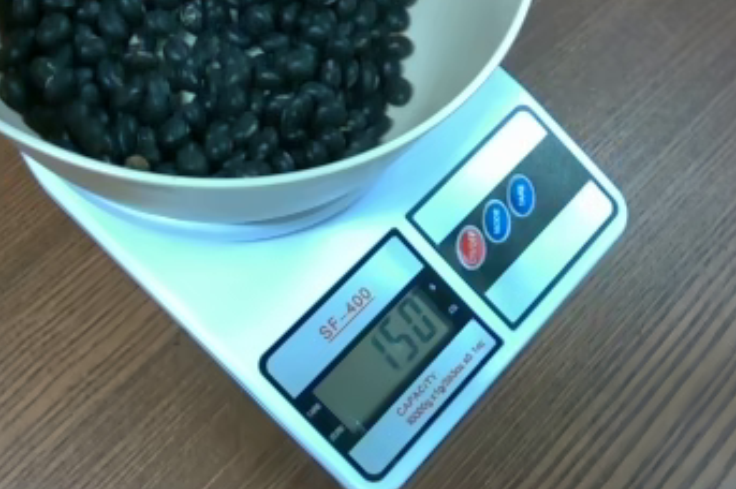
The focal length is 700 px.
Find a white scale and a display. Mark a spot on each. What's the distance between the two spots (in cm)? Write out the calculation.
White scale: at (370, 316), depth ≈ 23.5 cm
Display: at (387, 359), depth ≈ 23.5 cm
Gap in the image plane ≈ 1.6 cm
Depth gap = 23.5 - 23.5 = 0.0 cm
Total distance = √(gap in the image plane² + depth gap²) = √(1.6² + 0.0²) = 1.6 cm
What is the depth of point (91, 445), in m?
0.232
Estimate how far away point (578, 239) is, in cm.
25.9
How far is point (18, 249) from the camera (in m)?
0.243
